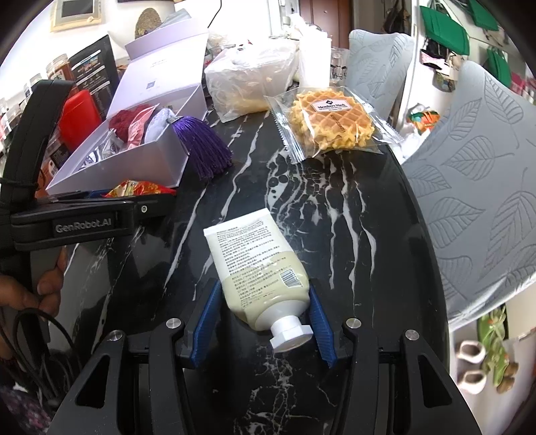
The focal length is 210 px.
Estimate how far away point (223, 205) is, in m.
0.179
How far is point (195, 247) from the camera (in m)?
0.156
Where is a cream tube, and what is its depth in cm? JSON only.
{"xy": [265, 281], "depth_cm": 10.9}
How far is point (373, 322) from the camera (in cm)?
10.9
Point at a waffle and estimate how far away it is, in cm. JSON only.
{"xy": [341, 128], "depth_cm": 16.6}
